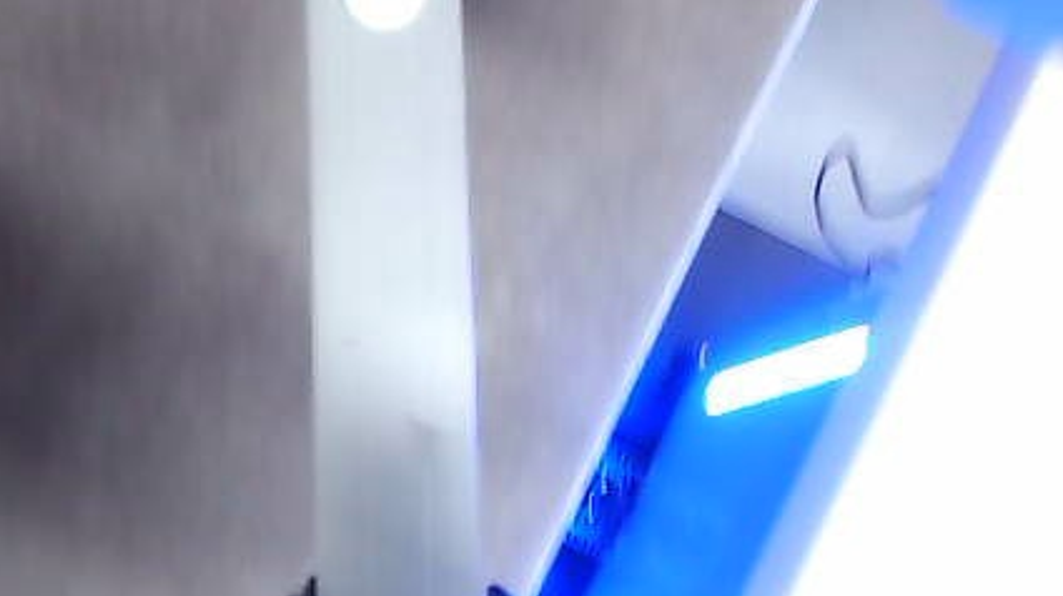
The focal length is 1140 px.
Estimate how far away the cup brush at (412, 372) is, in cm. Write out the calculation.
True span: about 1.7 cm
Opposite edges: (313, 374), (474, 371)
Apparent span = sqrt((474 - 313)^2 + (374 - 371)^2) = 161 px
Distance = focal length * true span / apparent span = 1140 * 1.7 / 161 = 12.0 cm
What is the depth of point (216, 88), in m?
0.235
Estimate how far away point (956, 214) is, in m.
0.260
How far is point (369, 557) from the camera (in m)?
0.113
